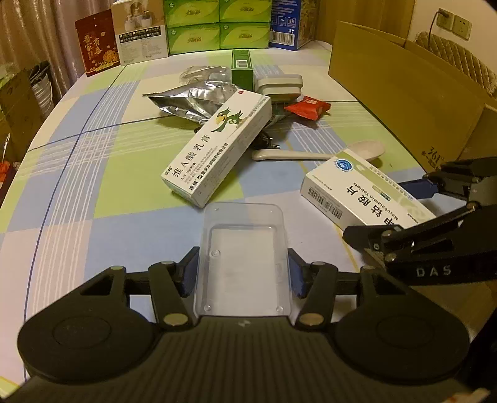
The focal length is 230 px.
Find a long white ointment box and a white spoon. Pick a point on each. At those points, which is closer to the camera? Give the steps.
Long white ointment box: pixel (217, 148), depth ≈ 19.0 cm
White spoon: pixel (305, 155), depth ≈ 23.7 cm
Compare the depths: 19.0 < 23.7
Closer: long white ointment box
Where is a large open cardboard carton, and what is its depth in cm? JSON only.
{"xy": [413, 92], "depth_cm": 22.0}
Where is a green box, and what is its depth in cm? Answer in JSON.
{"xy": [242, 68], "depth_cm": 27.8}
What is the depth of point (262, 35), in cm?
49.3
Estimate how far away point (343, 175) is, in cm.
18.8
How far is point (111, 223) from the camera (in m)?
0.185
